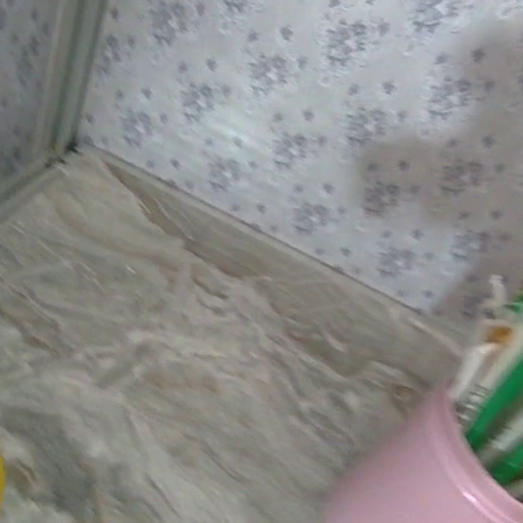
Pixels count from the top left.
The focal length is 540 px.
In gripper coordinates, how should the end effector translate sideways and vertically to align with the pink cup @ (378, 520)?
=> 7.3 centimetres to the right and 23.0 centimetres down
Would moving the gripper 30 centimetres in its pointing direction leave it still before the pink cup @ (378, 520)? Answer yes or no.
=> no
